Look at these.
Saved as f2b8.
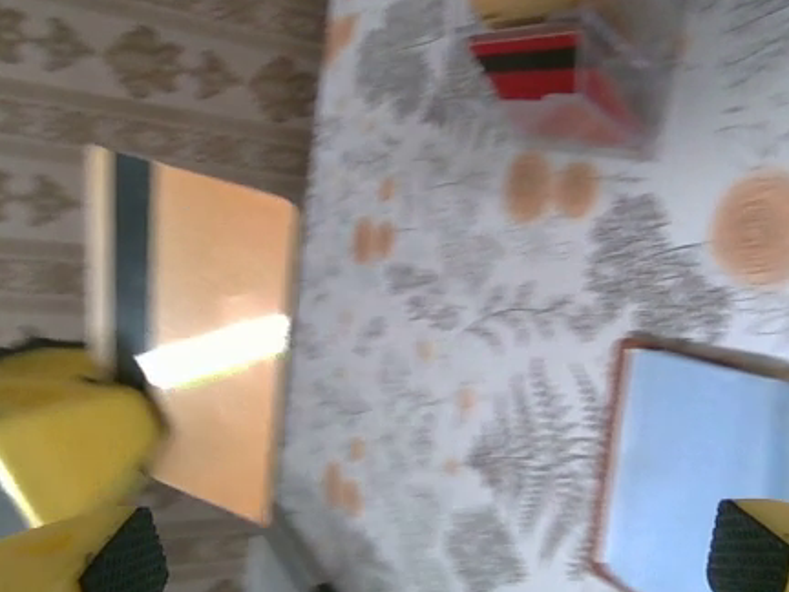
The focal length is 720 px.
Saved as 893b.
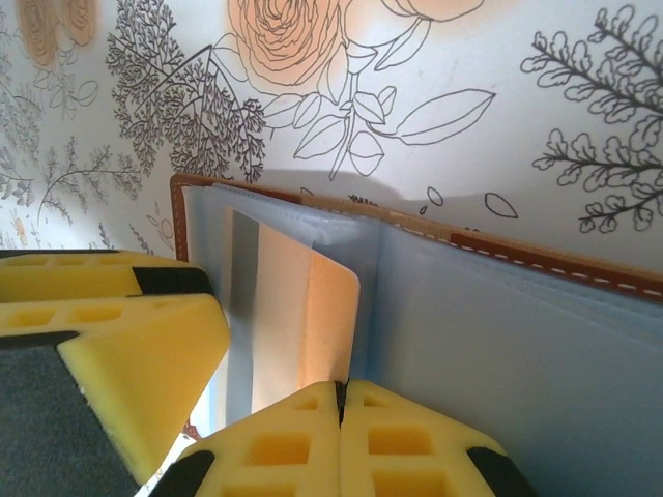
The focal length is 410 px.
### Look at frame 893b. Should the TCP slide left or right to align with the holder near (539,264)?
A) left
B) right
B) right

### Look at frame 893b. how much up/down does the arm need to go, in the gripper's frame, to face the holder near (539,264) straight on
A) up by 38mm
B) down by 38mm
A) up by 38mm

